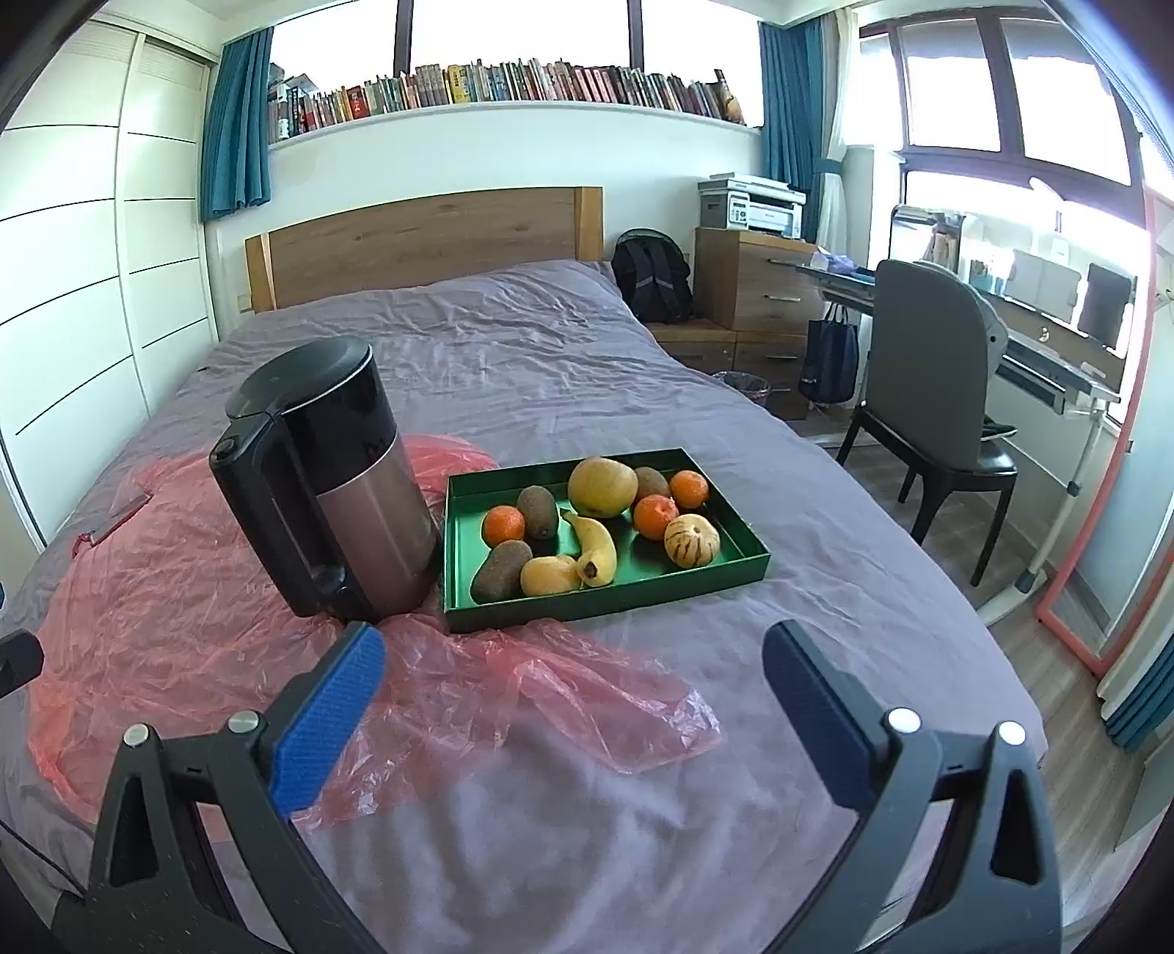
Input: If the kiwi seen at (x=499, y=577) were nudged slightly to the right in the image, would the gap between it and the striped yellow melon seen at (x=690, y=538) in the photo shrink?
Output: yes
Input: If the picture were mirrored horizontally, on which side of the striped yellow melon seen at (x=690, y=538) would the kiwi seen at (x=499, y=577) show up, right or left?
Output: right
